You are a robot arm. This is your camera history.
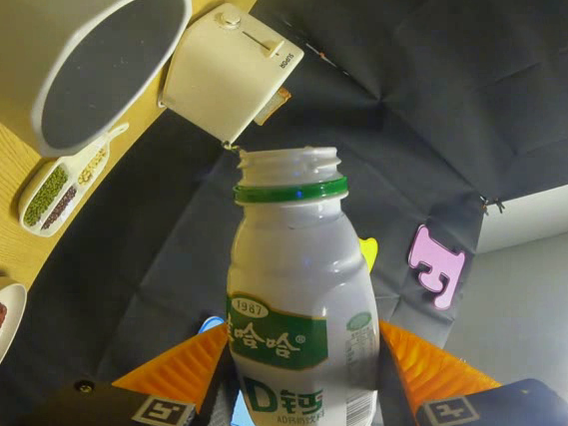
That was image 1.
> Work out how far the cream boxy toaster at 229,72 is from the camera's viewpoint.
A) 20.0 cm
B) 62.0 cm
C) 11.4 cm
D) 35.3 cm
B
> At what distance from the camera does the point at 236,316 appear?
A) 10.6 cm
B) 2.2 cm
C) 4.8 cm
A
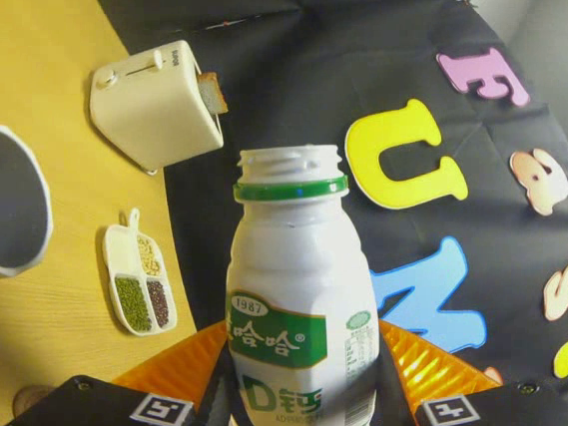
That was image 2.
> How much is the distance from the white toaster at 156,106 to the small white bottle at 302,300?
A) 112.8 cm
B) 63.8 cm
B
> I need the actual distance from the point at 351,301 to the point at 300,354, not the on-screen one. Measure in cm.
2.6 cm
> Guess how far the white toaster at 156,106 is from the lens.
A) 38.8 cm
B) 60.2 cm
B
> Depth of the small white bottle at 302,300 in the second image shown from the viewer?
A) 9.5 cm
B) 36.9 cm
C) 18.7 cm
A
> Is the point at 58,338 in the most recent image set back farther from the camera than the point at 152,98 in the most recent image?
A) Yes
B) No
B
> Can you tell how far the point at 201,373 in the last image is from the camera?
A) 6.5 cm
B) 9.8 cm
B
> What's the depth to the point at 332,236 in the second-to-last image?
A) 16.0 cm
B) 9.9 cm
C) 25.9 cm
B
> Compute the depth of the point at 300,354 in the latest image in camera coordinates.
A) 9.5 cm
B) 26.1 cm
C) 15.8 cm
A
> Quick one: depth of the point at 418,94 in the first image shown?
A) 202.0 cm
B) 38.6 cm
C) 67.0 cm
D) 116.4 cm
D
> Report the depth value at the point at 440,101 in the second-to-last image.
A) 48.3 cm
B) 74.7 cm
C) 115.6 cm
C
